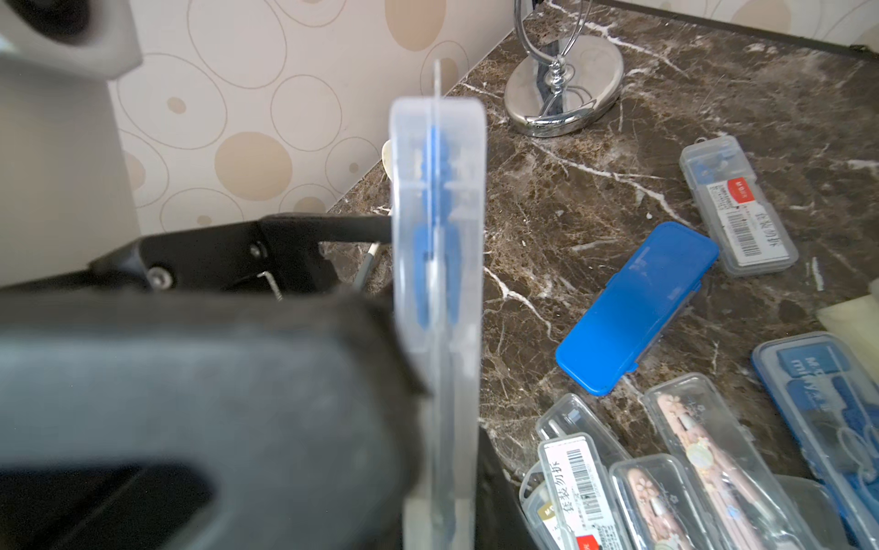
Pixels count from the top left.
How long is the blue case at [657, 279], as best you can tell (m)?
Looks like 0.158 metres.
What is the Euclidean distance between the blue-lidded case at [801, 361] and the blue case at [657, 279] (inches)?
Roughly 3.8 inches in a straight line.
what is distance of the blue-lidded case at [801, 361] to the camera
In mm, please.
Somewhere near 209 millimetres.
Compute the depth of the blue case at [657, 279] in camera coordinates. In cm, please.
About 26.3 centimetres from the camera.
